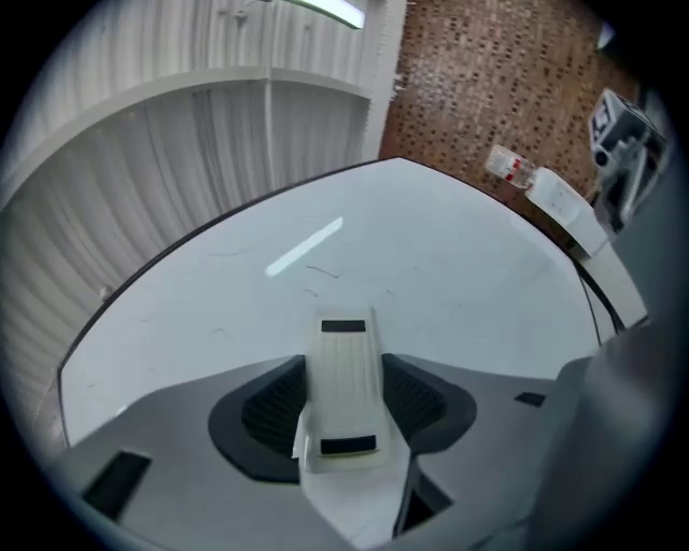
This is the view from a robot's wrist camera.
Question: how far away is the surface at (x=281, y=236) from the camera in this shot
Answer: around 9.4 inches

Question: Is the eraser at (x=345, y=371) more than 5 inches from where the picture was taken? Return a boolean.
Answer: false

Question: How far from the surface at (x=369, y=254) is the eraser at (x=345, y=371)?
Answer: around 6.4 inches

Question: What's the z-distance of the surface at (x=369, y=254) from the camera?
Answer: around 8.8 inches

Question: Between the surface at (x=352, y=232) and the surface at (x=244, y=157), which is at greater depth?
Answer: the surface at (x=244, y=157)

